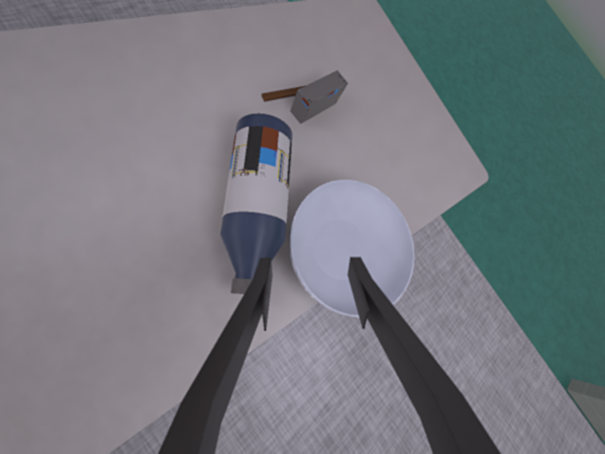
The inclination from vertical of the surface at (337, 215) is 67 degrees.
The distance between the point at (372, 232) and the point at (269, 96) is 8.8 in.
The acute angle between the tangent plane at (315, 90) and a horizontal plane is 0 degrees.
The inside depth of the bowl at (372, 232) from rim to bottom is 1.5 in.
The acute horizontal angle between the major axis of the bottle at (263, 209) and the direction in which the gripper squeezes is 86 degrees.
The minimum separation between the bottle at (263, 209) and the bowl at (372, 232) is 0.2 in.
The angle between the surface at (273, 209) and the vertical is 65 degrees.
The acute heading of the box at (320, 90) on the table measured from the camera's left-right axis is 41 degrees.
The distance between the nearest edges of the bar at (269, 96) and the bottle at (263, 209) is 2.7 in.
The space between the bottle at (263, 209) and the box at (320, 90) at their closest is 2.1 in.
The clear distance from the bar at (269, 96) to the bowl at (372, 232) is 5.7 in.
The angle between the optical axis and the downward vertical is 23 degrees.
